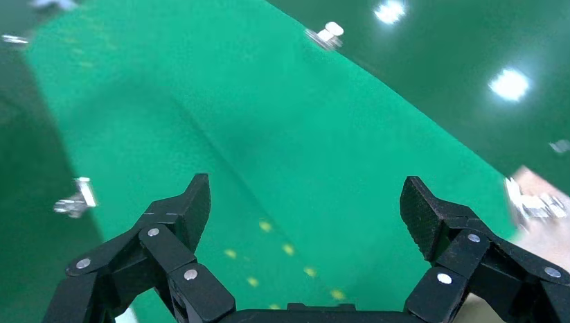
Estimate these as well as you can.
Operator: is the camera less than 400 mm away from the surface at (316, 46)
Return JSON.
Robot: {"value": false}
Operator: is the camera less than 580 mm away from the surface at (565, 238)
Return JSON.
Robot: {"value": true}
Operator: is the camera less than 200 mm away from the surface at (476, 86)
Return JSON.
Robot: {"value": false}
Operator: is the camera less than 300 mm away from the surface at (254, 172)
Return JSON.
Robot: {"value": false}
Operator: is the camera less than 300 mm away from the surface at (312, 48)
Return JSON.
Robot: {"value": false}
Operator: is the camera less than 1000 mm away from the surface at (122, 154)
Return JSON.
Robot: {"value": true}
